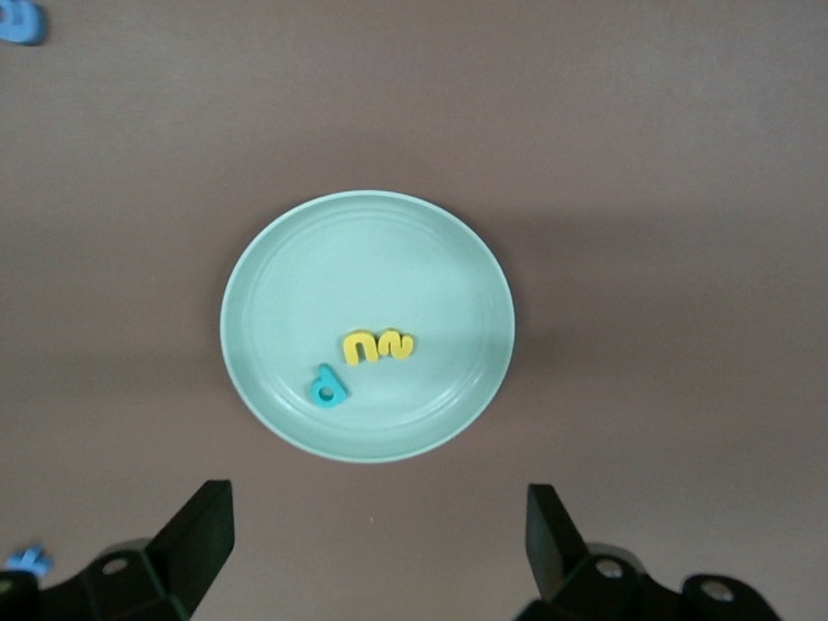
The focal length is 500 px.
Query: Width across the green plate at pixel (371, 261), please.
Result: Roughly 19.7cm
